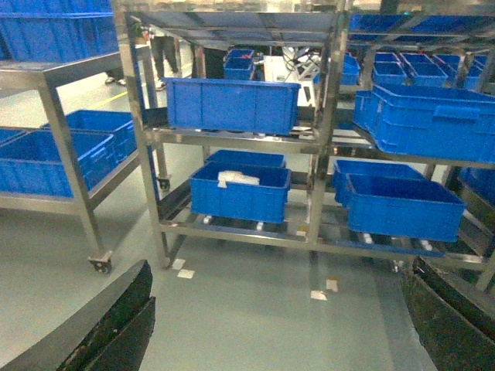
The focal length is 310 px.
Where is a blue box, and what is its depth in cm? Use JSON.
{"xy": [202, 103], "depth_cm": 110.9}
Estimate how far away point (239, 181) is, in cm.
131.8
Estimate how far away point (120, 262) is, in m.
1.520
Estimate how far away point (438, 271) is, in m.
0.086
